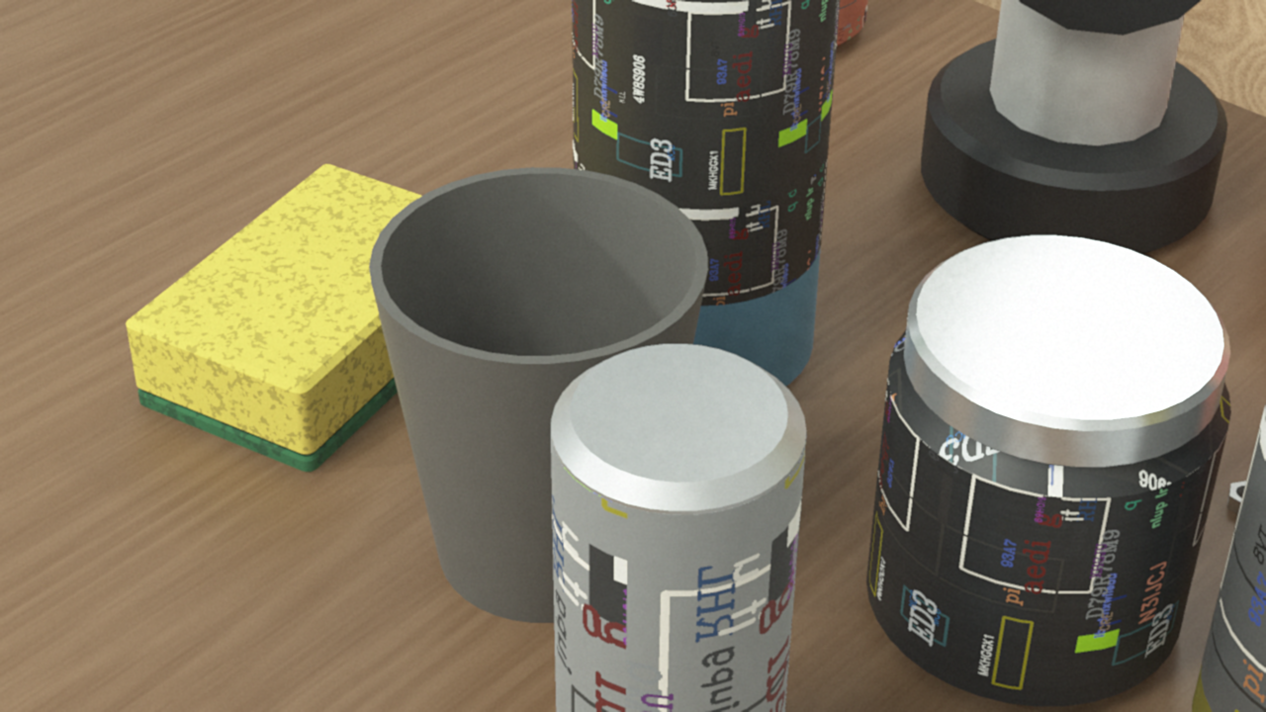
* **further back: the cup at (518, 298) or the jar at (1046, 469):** the cup
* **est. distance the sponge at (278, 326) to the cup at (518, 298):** 82 millimeters
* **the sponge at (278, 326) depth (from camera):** 627 millimeters
